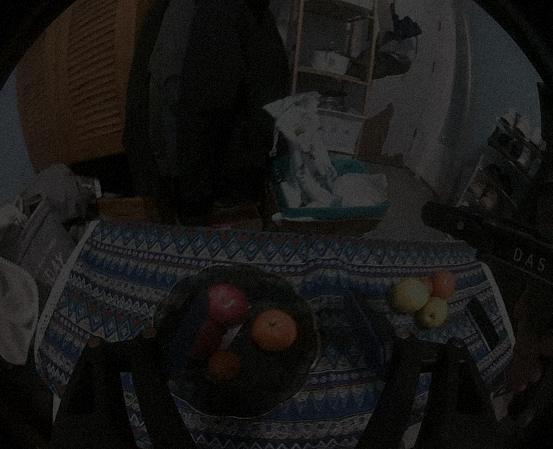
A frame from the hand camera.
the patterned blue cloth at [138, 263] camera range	36.5 centimeters
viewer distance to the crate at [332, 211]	56.1 centimeters
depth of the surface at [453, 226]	9.7 centimeters
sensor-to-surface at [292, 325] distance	27.9 centimeters
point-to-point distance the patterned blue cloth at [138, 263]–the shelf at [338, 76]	83.4 centimeters
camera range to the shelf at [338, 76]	58.4 centimeters
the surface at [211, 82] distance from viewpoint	39.1 centimeters
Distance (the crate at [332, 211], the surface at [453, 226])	47.0 centimeters
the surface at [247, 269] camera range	33.9 centimeters
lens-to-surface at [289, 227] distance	58.5 centimeters
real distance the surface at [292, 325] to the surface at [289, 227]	33.9 centimeters
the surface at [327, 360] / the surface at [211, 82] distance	59.8 centimeters
